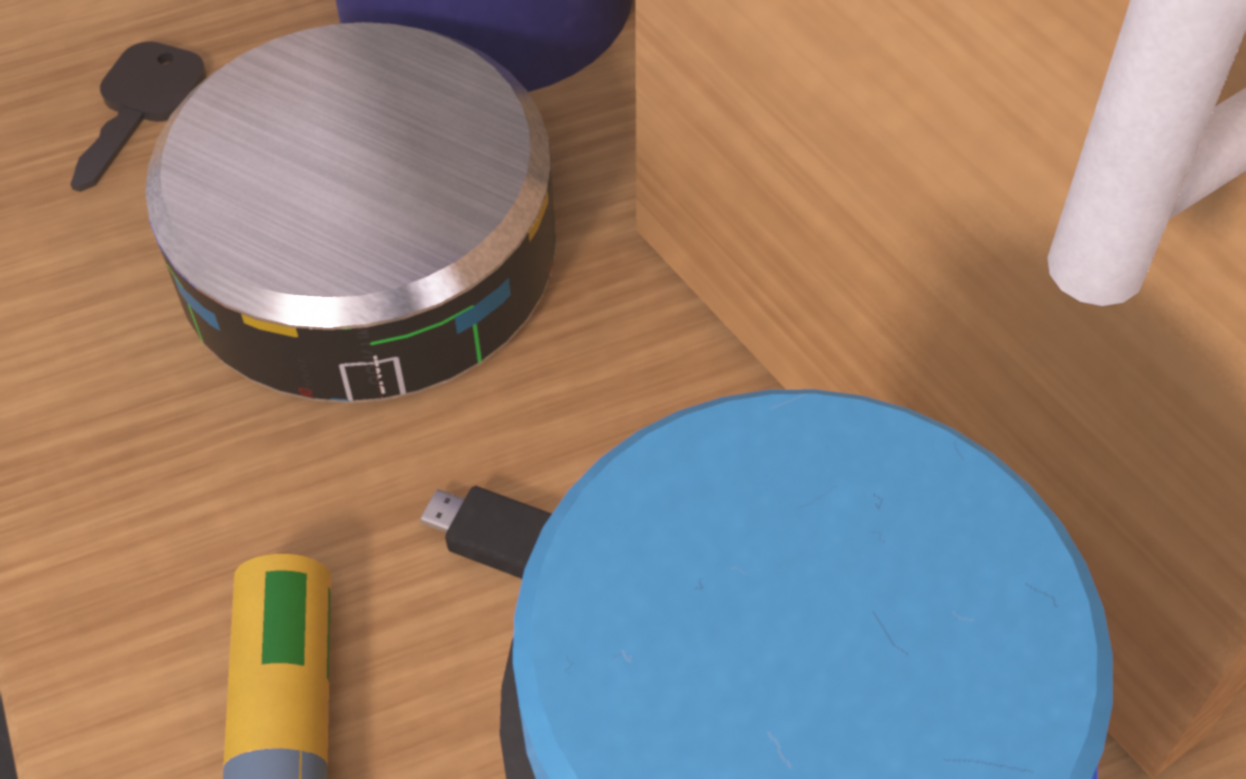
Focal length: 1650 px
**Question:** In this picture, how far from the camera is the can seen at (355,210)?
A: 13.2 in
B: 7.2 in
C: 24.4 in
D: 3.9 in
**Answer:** A

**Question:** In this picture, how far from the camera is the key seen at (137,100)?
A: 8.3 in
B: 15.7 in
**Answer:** B

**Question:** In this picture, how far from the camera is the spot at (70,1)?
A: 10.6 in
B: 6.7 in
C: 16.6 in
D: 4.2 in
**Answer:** C

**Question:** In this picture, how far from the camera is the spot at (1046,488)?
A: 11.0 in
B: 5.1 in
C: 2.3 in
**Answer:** A

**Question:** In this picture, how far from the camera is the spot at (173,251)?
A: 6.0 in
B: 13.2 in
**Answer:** B

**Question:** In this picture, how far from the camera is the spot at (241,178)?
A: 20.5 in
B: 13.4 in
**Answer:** B

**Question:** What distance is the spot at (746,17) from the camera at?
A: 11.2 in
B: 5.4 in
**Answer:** A

